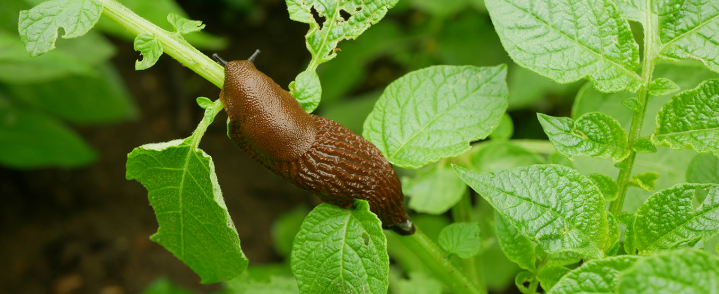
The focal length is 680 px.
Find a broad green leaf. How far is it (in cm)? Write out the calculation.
Position in the image: (189, 206)
Endpoints: (156, 143), (226, 280)
Size in pixels = √((226 − 156)² + (280 − 143)²) = 154 px
Real size ≈ 4.3 cm
Depth = focal length × real size / size in pixels = 680 × 4.3 / 154 = 19.0 cm
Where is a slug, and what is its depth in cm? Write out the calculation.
Position in the image: (309, 147)
Endpoints: (213, 56), (414, 228)
Size in pixels = √((414 − 213)² + (228 − 56)²) = 265 px
Real size ≈ 7.3 cm
Depth = focal length × real size / size in pixels = 680 × 7.3 / 265 = 18.7 cm
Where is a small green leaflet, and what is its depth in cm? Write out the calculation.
Position in the image: (547, 206)
Endpoints: (454, 166), (610, 240)
Size in pixels = √((610 − 454)² + (240 − 166)²) = 173 px
Real size ≈ 4.4 cm
Depth = focal length × real size / size in pixels = 680 × 4.4 / 173 = 17.3 cm
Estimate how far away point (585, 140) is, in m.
0.183
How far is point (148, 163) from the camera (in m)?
0.186
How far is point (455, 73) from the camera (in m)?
0.220
